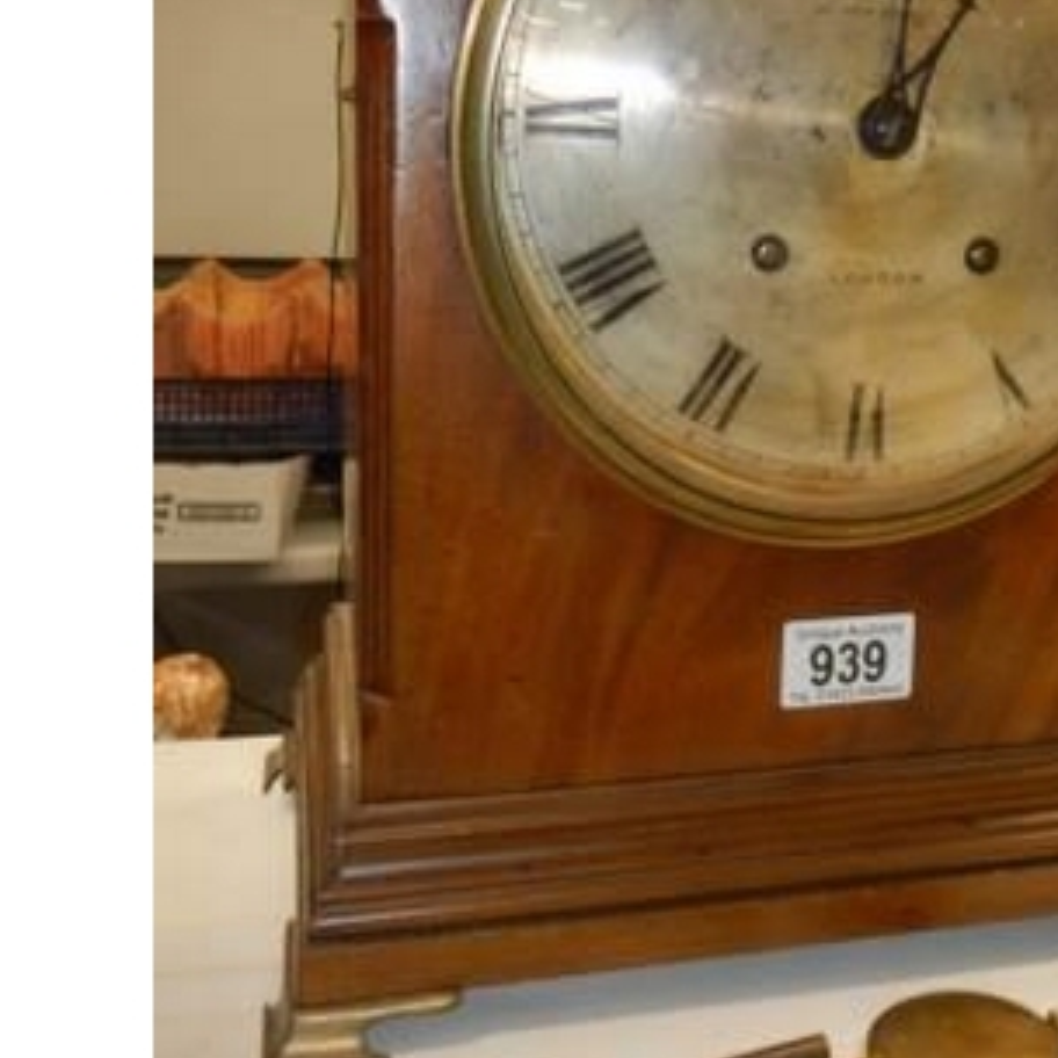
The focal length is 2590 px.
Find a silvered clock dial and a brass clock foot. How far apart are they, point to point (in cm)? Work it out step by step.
Silvered clock dial: at (847, 120), depth ~ 70.2 cm
Brass clock foot: at (335, 1035), depth ~ 68.3 cm
Offset in the image plane ~ 27.8 cm
Depth offset = 70.2 - 68.3 = 1.9 cm
Distance = sqrt(offset in the image plane**2 + depth offset**2) = sqrt(27.8**2 + 1.9**2) = 27.9 cm
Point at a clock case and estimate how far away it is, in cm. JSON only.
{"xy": [652, 631], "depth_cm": 71.7}
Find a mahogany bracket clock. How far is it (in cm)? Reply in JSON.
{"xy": [809, 287], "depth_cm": 70.9}
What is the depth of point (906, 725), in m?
0.75
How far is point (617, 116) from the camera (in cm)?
68.5
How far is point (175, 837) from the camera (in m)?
0.80
